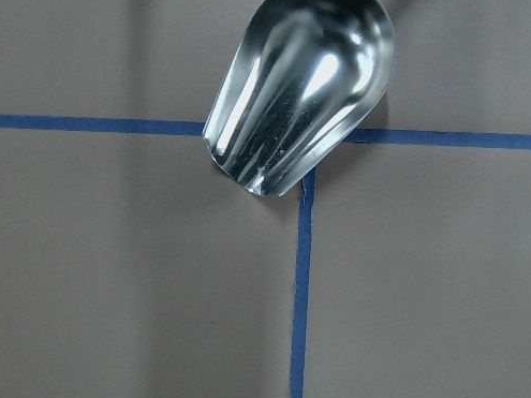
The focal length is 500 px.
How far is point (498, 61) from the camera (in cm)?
33.7
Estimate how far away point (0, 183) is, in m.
0.370
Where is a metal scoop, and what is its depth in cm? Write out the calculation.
Position in the image: (312, 61)
Edges: (242, 38), (378, 99)
Size in the image = sqrt((378 - 242)^2 + (99 - 38)^2) = 149 px
True size ≈ 9.5 cm
Distance from the camera = focal length * true size / size in the image = 500 * 9.5 / 149 = 31.9 cm
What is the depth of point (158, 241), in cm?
35.9
